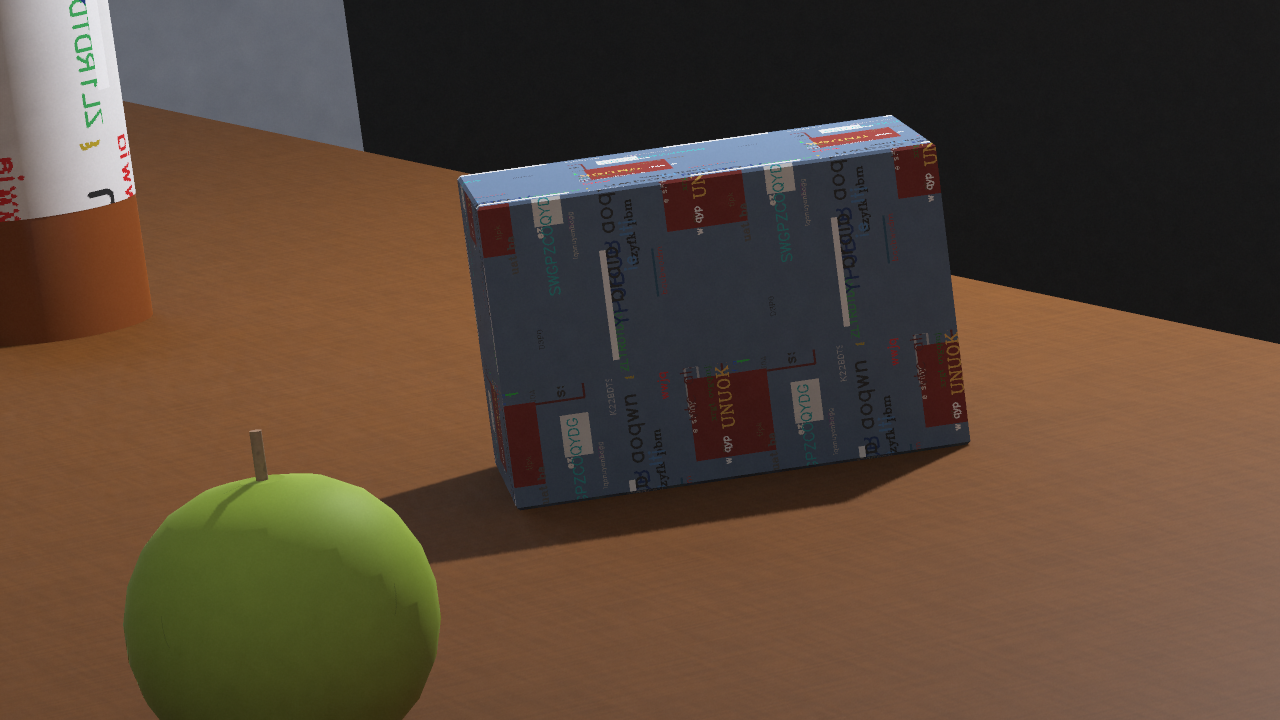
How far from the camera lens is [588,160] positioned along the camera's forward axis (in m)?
1.317

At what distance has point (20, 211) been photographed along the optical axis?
5.326 ft

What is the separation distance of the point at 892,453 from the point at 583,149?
44.73 inches

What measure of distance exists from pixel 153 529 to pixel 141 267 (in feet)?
1.157

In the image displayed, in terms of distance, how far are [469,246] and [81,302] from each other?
0.349m

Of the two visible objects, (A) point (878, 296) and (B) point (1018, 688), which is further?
(A) point (878, 296)

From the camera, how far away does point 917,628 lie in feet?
3.588

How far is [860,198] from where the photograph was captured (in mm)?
1268

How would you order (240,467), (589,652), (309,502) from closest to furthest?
(309,502) < (589,652) < (240,467)

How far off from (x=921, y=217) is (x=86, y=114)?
1.424 ft

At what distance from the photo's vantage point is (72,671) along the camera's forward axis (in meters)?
1.157

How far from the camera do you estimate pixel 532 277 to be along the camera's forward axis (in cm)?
126.2

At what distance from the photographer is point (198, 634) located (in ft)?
3.325

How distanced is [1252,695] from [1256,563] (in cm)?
11.4

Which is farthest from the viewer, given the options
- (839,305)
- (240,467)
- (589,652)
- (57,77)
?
(57,77)

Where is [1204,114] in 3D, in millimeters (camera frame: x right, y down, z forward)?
(203, -88, 1848)

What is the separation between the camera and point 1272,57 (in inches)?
70.67

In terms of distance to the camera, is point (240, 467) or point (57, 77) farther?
point (57, 77)

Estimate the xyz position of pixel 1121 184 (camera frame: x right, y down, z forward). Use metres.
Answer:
(0.180, -0.065, 1.916)

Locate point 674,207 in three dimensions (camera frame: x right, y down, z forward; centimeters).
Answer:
(0.8, -3.7, 126.3)

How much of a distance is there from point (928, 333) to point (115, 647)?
22.8 cm

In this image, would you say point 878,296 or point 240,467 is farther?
point 240,467

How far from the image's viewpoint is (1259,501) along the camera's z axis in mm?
1174
